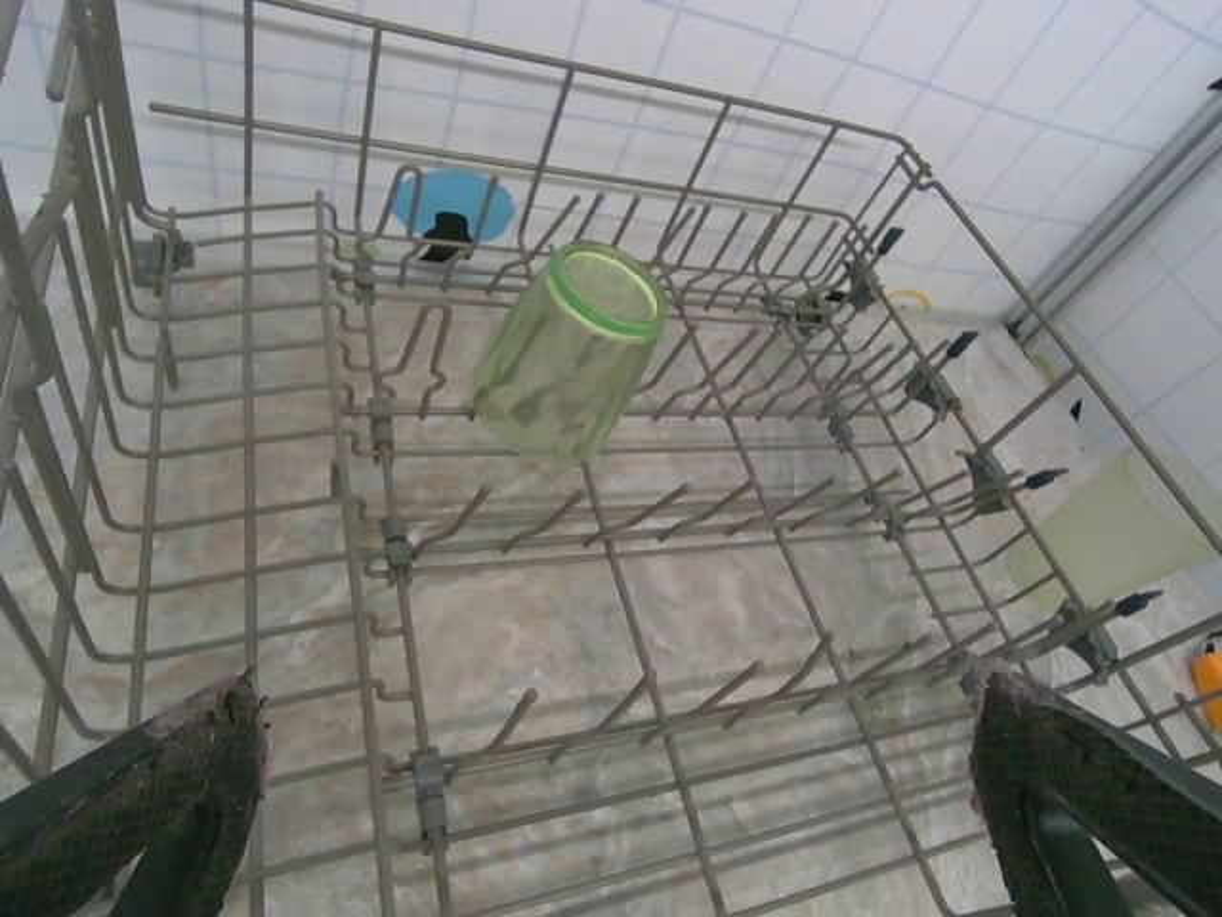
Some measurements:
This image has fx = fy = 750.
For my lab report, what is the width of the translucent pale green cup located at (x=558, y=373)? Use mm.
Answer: Approximately 73 mm.
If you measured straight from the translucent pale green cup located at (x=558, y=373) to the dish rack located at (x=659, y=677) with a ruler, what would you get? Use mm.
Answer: Close to 167 mm.
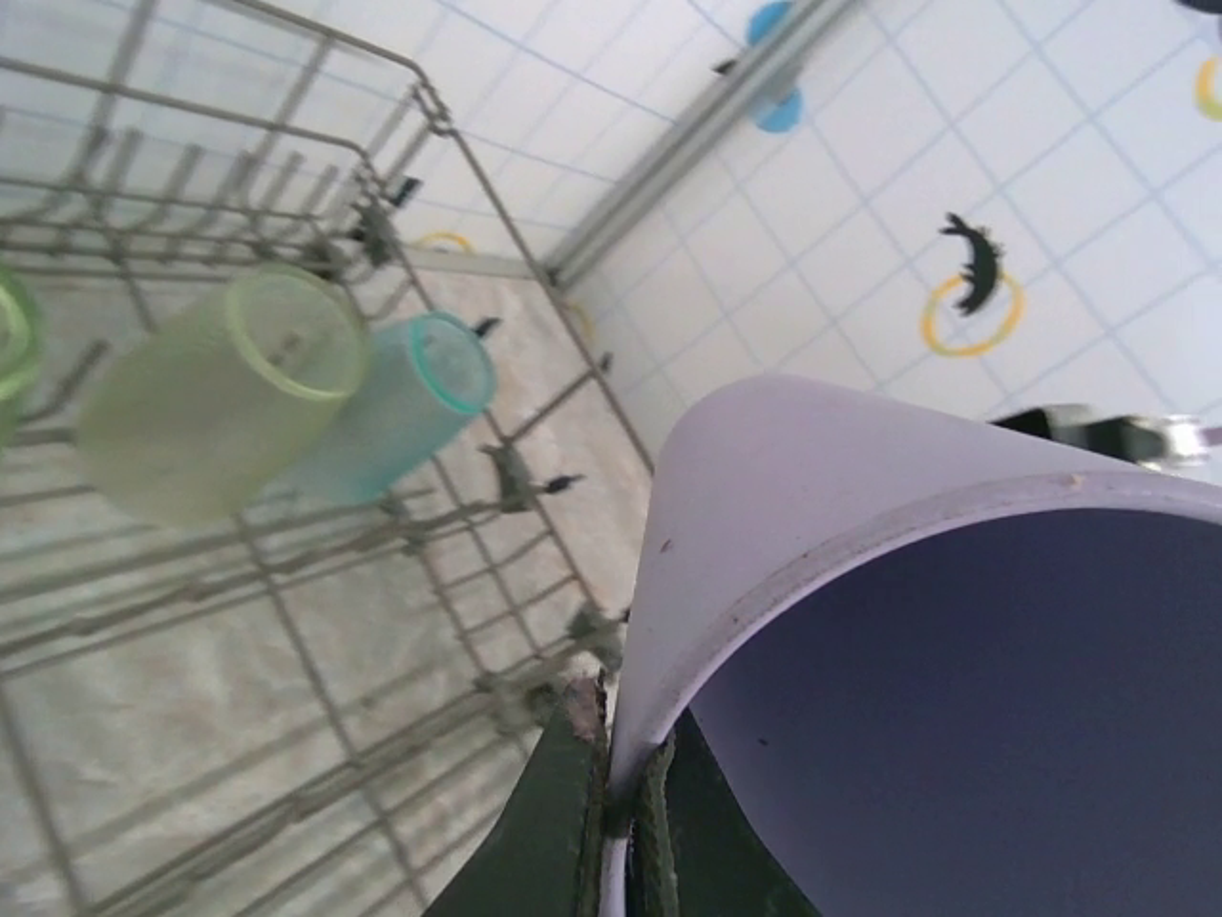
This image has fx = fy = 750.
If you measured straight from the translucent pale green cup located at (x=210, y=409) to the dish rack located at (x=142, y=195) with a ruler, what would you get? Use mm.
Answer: Close to 227 mm.
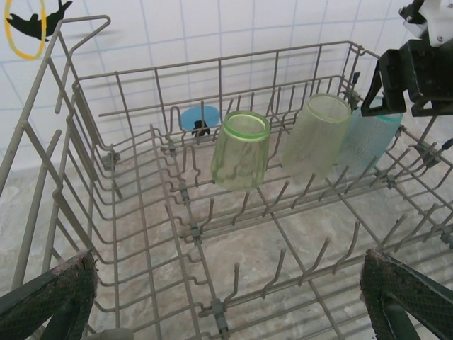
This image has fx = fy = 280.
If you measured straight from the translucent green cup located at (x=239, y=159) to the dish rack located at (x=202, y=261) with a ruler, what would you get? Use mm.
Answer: Close to 141 mm.
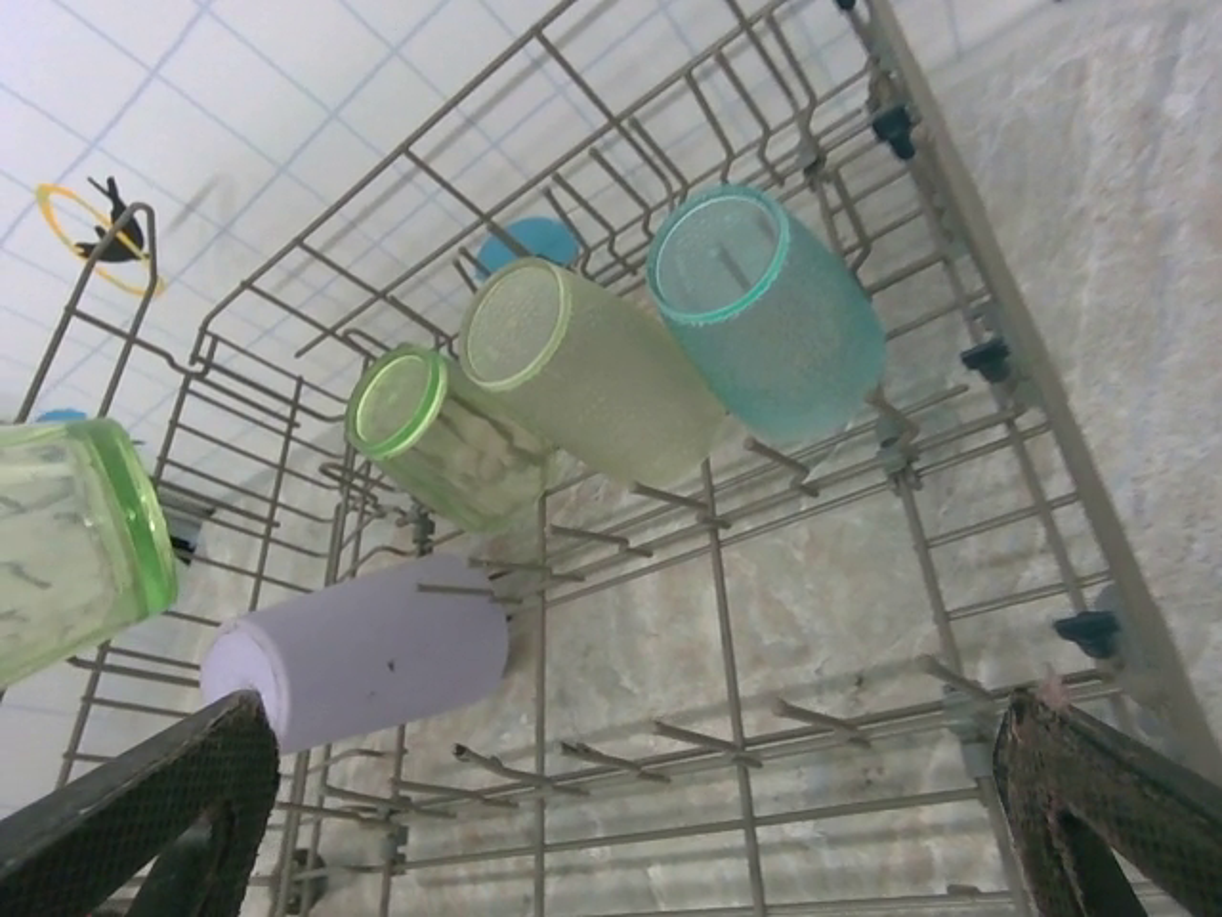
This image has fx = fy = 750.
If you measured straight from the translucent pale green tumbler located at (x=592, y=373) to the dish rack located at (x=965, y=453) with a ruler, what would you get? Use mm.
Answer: Close to 163 mm.
